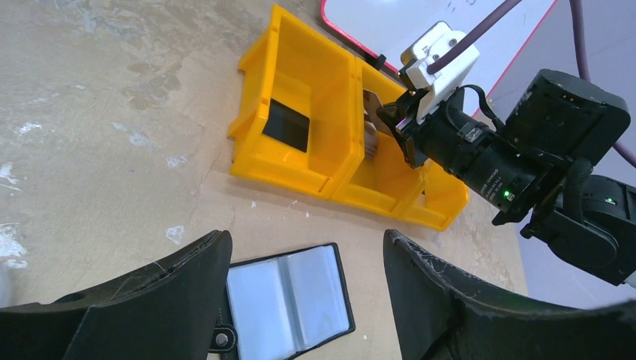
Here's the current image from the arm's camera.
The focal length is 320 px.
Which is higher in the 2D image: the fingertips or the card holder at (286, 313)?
the fingertips
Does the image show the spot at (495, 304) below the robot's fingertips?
yes
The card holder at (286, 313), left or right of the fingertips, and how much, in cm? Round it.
left: 3
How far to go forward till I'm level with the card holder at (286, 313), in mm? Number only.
40
